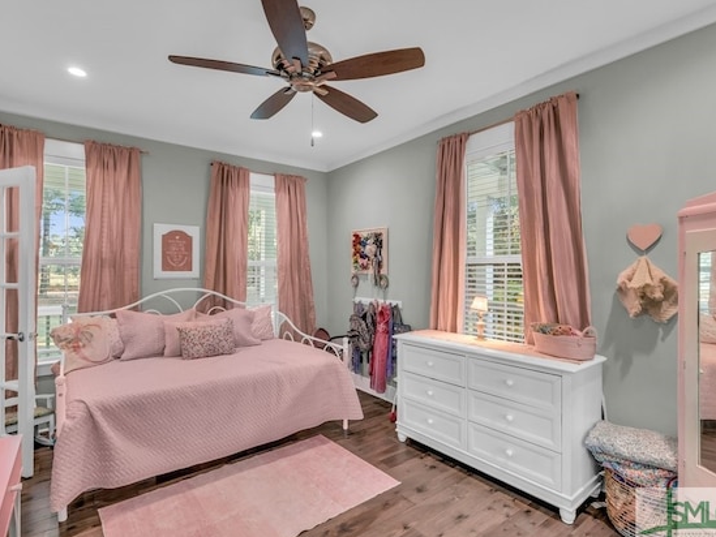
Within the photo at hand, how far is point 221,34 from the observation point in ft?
6.98

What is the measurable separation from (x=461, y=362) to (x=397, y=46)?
7.09 feet

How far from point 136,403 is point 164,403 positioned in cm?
16

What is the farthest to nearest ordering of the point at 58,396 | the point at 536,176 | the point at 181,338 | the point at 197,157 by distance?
the point at 197,157 → the point at 181,338 → the point at 536,176 → the point at 58,396

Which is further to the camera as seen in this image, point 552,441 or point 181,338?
point 181,338

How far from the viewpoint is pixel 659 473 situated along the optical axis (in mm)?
1924

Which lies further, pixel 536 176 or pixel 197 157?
pixel 197 157

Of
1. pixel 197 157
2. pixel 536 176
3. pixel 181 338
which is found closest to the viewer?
pixel 536 176

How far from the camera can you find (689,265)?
67.6 inches

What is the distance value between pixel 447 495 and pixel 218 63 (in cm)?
283

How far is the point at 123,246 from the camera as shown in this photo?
3422 millimetres

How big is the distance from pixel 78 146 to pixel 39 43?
1.28 m

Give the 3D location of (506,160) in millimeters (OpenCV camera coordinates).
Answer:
(1194, -868, 2967)

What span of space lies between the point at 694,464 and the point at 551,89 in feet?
7.79

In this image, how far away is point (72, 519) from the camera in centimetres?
209

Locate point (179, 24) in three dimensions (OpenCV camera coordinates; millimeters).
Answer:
(-1006, -1376, 2035)

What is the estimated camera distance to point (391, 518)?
215 centimetres

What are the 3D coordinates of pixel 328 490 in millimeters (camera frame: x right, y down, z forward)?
(-198, 1447, 2397)

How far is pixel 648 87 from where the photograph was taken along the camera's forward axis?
2.22 m

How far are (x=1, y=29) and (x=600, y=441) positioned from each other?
4.17 m

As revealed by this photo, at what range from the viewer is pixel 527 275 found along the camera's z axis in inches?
107

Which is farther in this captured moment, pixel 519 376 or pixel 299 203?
pixel 299 203

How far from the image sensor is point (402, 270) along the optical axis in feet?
12.6
